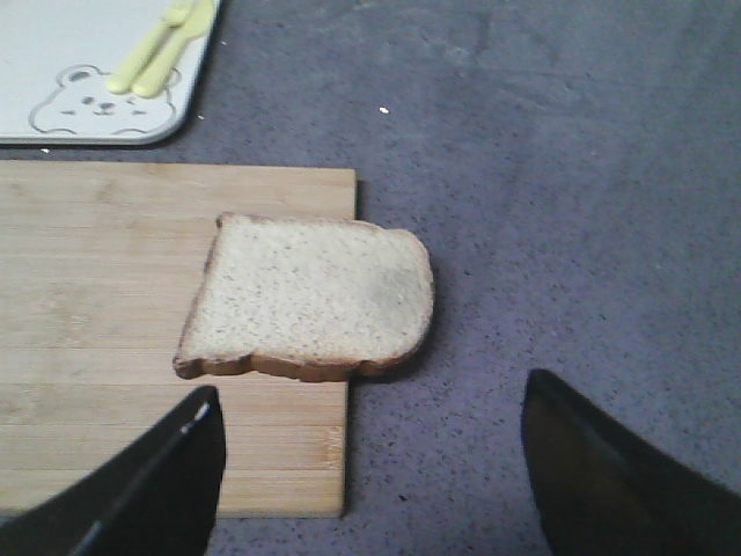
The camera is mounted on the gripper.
The bread is positioned to the gripper's left.
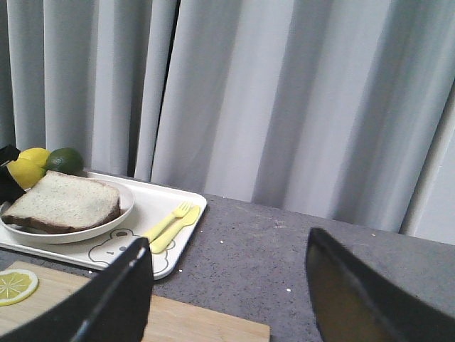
The wooden cutting board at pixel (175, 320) is positioned to the gripper's left.
